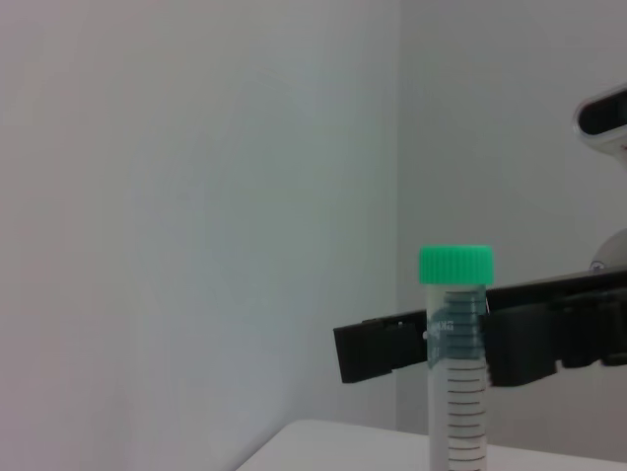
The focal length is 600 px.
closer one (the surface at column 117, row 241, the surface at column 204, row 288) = The surface at column 117, row 241
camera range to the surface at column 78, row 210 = 39.9 centimeters
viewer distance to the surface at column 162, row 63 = 46.9 centimeters
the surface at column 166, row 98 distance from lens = 47.2 centimeters
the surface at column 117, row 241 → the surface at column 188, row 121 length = 12.5 centimeters
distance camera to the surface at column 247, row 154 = 57.1 centimeters
